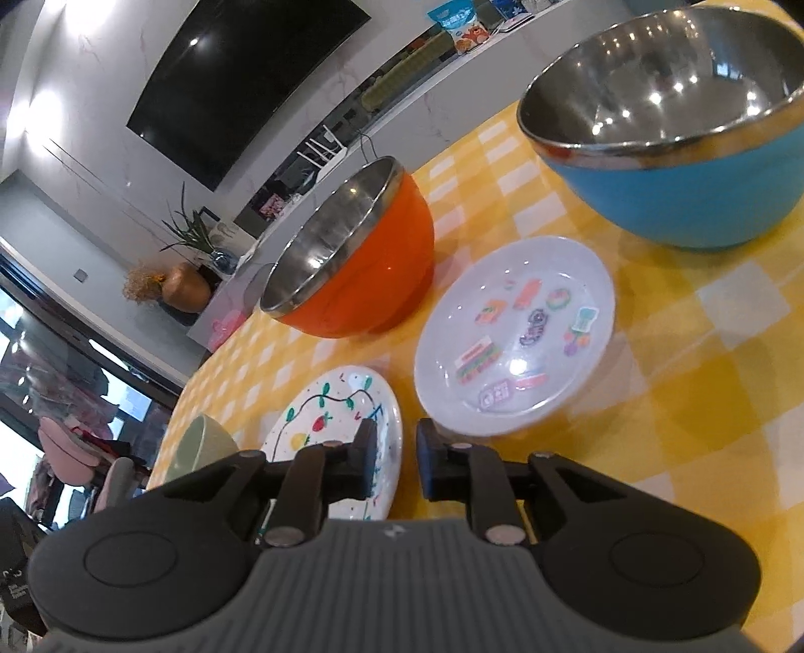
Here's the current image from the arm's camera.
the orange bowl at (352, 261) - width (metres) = 0.102
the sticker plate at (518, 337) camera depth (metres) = 0.152
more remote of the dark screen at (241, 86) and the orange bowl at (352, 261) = dark screen
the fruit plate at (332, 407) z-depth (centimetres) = 19.8
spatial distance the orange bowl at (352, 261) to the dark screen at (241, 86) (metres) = 1.666
